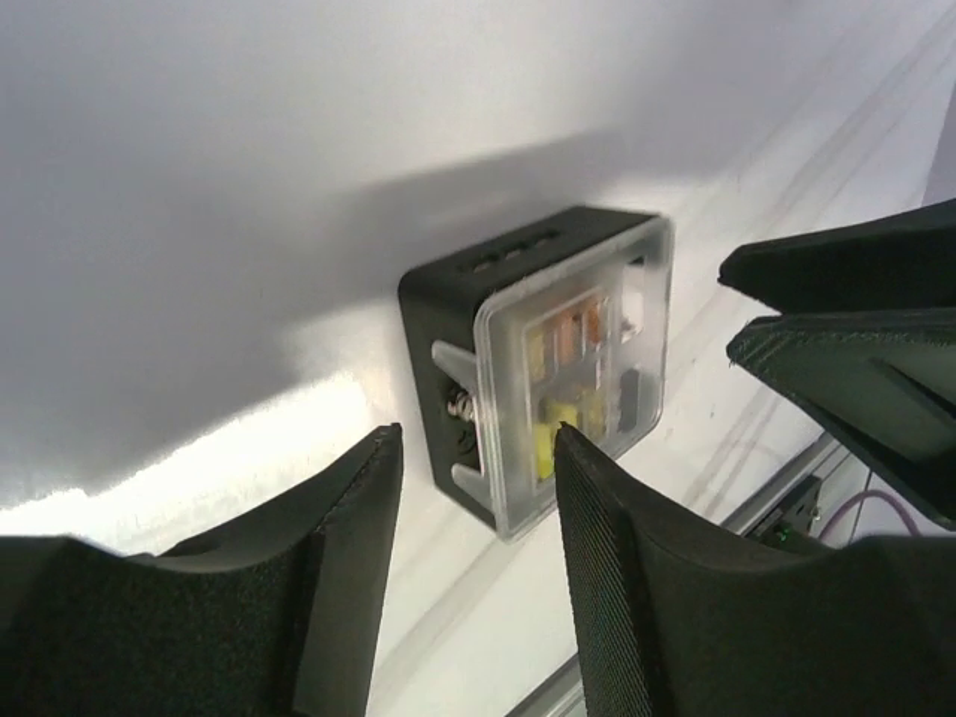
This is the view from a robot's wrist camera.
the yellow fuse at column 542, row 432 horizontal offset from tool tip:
2.6 centimetres to the right.
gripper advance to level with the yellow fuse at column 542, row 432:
1.6 centimetres.
